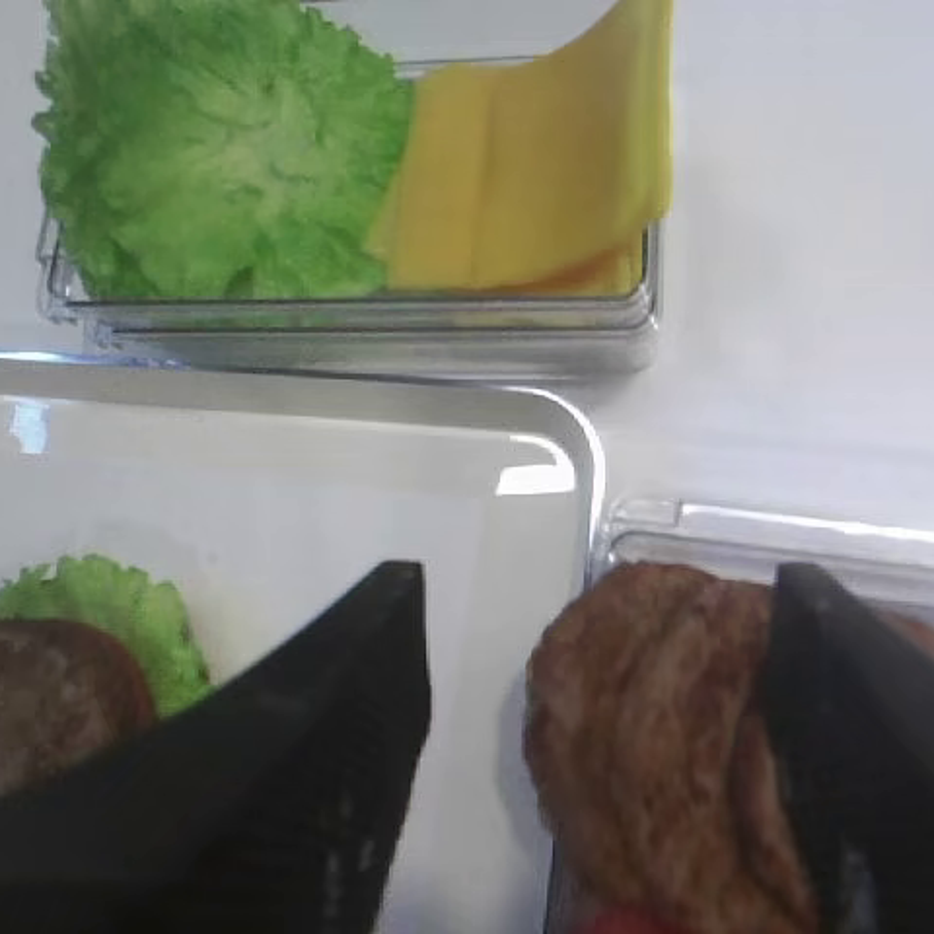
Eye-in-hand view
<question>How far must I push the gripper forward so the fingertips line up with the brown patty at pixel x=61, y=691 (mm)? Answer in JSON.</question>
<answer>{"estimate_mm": 144}</answer>
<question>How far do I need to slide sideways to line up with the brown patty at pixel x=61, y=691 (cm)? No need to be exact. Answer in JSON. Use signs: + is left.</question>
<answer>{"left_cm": 16}</answer>
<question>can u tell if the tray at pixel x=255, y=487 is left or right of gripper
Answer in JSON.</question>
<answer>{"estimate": "left"}</answer>
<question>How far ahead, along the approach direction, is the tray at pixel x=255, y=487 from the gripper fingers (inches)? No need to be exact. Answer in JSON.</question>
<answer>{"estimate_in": 9}</answer>
